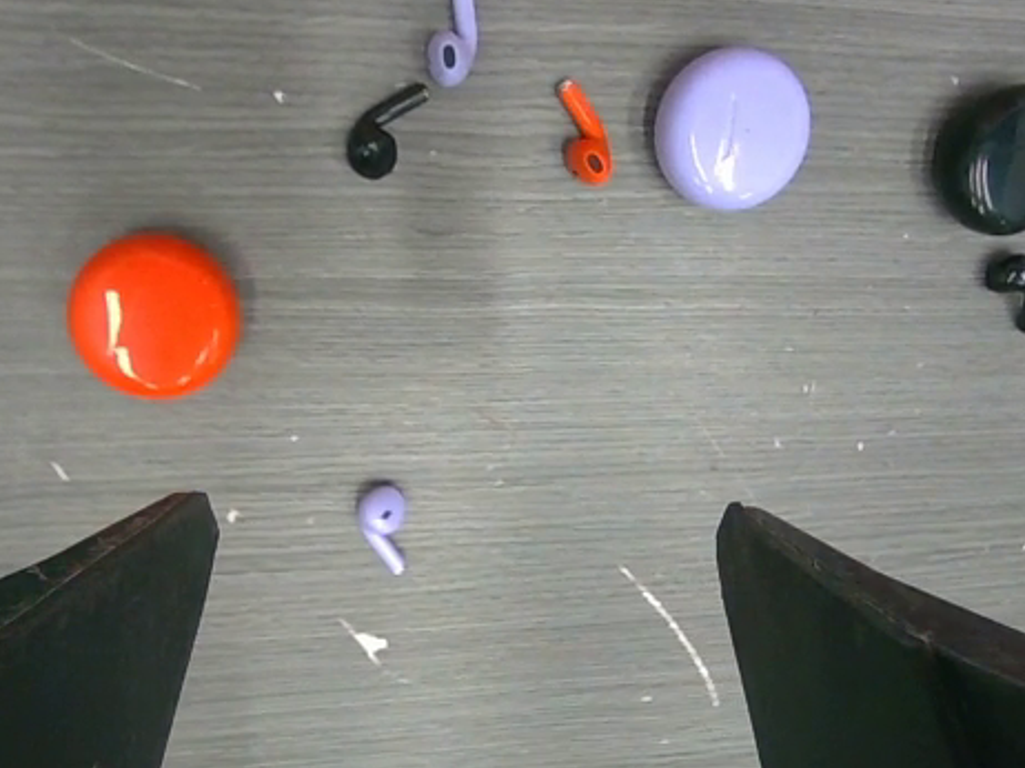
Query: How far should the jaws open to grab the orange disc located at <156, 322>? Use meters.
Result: 0.047m
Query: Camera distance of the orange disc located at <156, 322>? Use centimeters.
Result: The orange disc located at <156, 322> sits about 25.0cm away.
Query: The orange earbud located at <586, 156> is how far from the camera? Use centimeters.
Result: It's about 26.8cm away.
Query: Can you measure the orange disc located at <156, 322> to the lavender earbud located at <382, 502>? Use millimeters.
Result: That's roughly 92mm.
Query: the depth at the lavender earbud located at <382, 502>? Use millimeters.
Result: Depth: 290mm.
